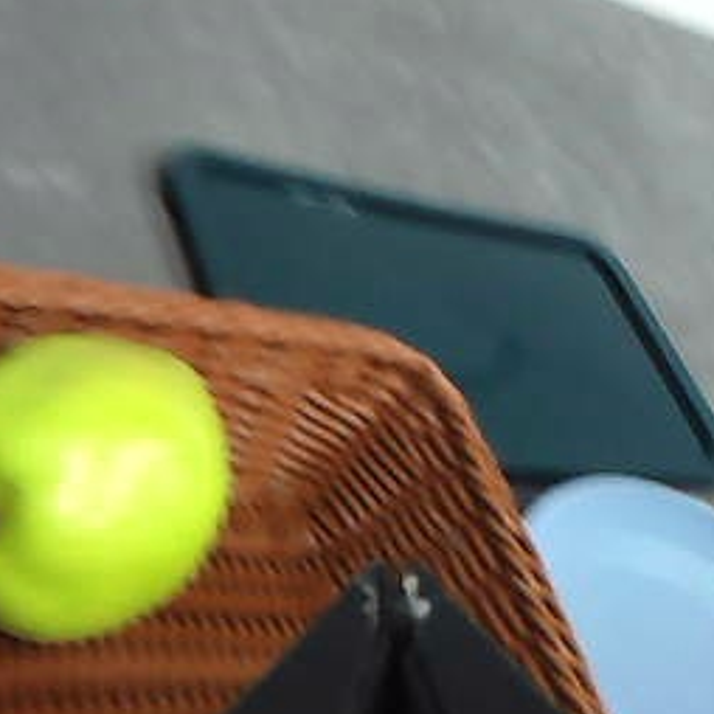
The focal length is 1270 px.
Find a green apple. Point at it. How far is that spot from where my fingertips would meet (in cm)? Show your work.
Where the fingertips would meet: pixel (394, 608), depth ≈ 13.3 cm
Green apple: pixel (77, 459), depth ≈ 28.6 cm
Forward = object depth - fingertip depth = 28.6 - 13.3 = 15.3 cm
Right of the fingertips ≈ -7.1 cm
Down from the fingertips ≈ -0.2 cm
Straight-line distance = √(forward² + right² + down²) = √(15.3² + (-7.1)² + (-0.2)²) = 16.9 cm
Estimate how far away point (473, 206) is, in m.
0.643
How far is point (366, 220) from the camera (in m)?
0.572
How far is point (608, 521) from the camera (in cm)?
50.9
